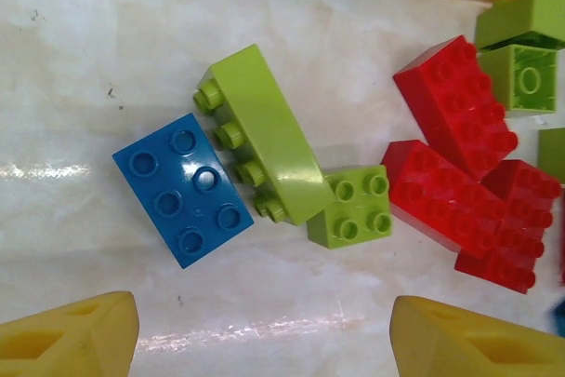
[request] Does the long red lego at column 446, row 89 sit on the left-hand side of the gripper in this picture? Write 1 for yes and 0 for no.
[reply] 0
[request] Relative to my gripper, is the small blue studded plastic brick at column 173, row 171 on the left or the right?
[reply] Left
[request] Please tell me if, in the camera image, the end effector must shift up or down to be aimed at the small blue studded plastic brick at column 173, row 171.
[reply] Up
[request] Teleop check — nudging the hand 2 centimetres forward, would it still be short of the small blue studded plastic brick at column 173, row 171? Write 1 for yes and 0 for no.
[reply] 1
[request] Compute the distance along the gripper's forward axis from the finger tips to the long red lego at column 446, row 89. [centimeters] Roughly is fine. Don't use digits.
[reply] Ten centimetres
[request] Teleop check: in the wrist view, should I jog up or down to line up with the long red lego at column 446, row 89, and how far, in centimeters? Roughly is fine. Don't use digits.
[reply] Up four centimetres
